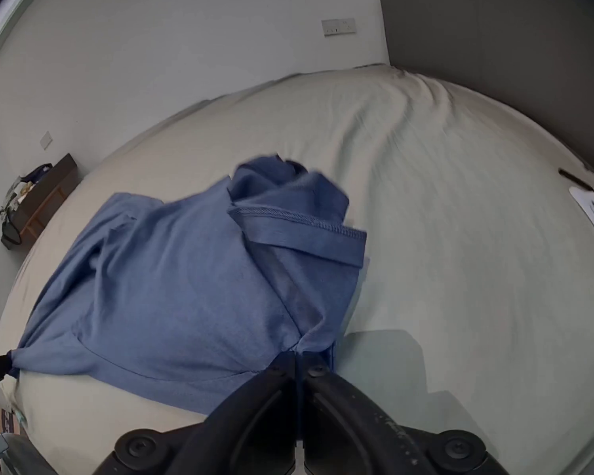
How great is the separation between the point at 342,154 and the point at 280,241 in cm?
18.5

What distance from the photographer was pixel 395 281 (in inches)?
5.66

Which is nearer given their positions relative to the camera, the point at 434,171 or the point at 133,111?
the point at 434,171

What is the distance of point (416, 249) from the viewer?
15.5 cm

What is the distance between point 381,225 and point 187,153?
0.448 m

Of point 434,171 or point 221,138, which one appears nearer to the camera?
point 434,171

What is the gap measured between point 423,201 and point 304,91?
61.8 centimetres

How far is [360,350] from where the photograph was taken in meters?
0.121

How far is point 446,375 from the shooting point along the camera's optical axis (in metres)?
0.095

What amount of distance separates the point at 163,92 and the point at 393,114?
51.74 inches

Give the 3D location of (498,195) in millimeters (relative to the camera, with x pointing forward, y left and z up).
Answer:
(171, -209, 50)

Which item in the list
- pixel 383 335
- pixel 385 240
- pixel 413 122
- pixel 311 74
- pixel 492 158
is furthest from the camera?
pixel 311 74

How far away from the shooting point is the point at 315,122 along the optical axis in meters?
0.381

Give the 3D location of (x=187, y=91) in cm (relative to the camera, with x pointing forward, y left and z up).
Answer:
(102.5, 62.4, 84.8)

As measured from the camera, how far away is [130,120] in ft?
3.471

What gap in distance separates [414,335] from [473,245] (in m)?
0.093

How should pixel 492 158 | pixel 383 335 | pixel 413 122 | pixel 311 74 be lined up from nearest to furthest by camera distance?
pixel 383 335
pixel 492 158
pixel 413 122
pixel 311 74

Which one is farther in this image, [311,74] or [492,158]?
[311,74]

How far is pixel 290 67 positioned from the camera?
100.0cm

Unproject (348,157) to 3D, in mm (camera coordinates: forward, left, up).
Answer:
(264, -63, 100)

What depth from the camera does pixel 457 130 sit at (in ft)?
0.918

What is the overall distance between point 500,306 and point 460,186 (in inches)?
5.28

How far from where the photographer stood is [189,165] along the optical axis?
38.5 centimetres
